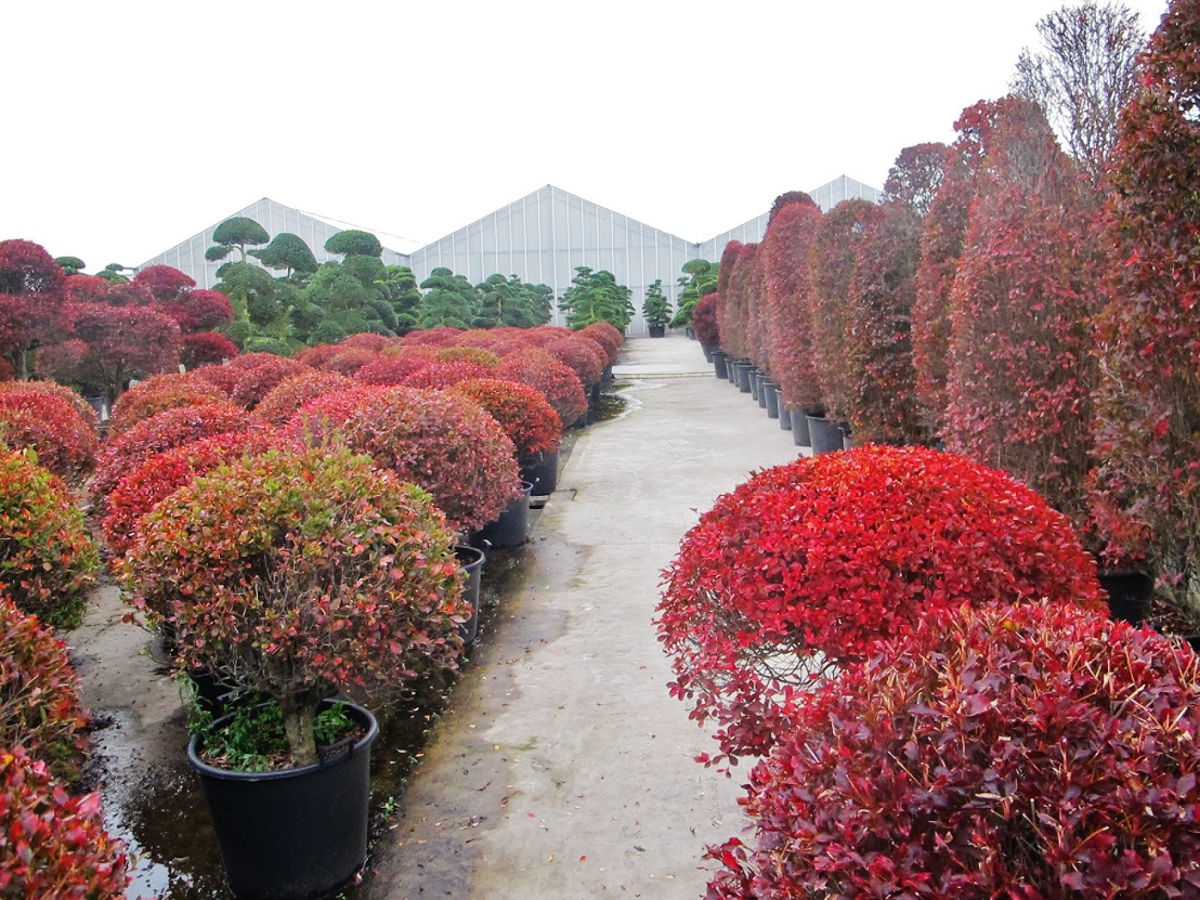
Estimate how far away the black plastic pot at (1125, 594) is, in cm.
398.4
